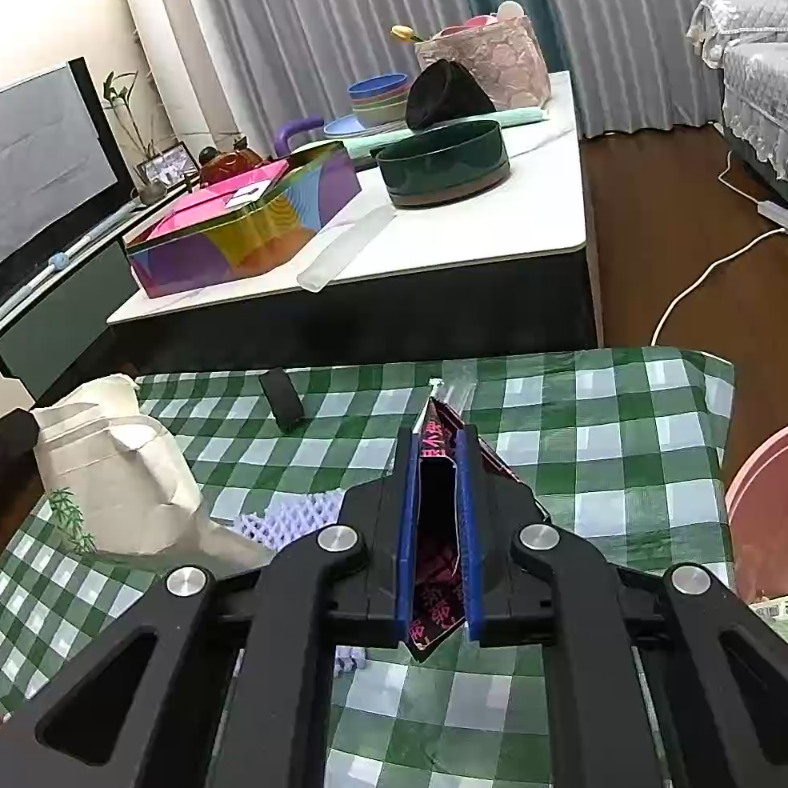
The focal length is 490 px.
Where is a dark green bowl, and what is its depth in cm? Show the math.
Position in the image: (434, 167)
Endpoints: (383, 180), (504, 149)
Span in the image = √((504 - 383)² + (180 - 149)²) = 125 px
Physical span ≈ 13.5 cm
Depth = focal length · physical span / span in the image = 490 · 13.5 / 125 = 52.9 cm
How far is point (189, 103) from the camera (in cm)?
178.9
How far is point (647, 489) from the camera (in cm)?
27.7
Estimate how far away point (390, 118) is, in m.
0.862
